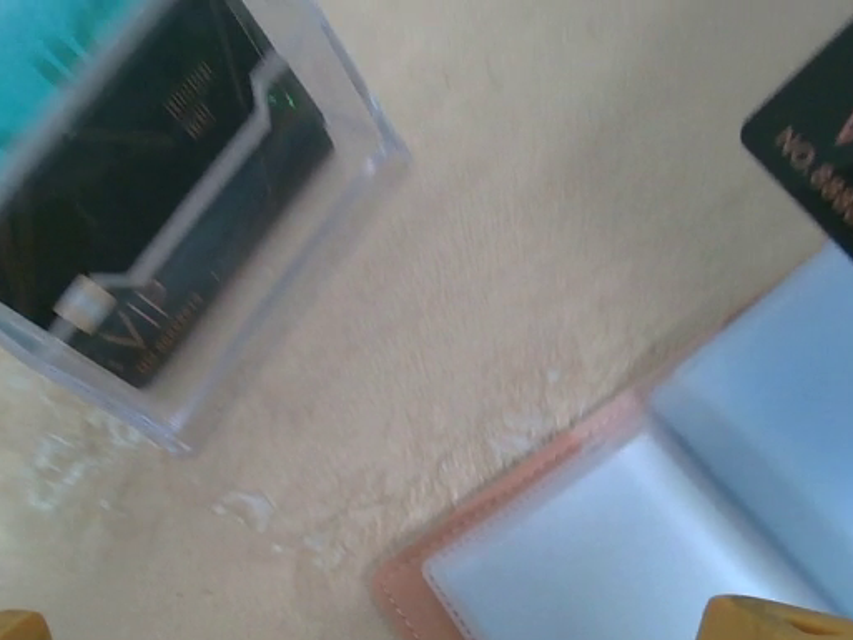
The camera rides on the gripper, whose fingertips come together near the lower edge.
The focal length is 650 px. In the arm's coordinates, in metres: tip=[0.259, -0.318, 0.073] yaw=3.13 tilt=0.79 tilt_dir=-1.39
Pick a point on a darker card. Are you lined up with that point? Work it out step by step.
Darker card: pixel (825, 137)
Going straight down, the gripper lands at: (415, 622)
Offset right in the picture ≈ 0.066 m
Offset up in the picture ≈ 0.065 m
Picture right, in the arm's axes = (cos(yaw), sin(yaw)) = (cos(3.13), sin(3.13)) = (-1.000, 0.012)
Picture up, in the arm's axes = (-sin(yaw), cos(yaw)) = (-0.012, -1.000)
Move = offset right × picture right + offset up × picture up = 0.066 × (-1.000, 0.012) + 0.065 × (-0.012, -1.000) = (-0.067, -0.064) m
New position = tip + move = (0.259, -0.318) + (-0.067, -0.064) = (0.192, -0.382) m
Distance to move = √((-0.067)² + (-0.064)²) = 0.093 m
Lined up (within 0.02 m)? 0.093 ≥ 0.02, so no
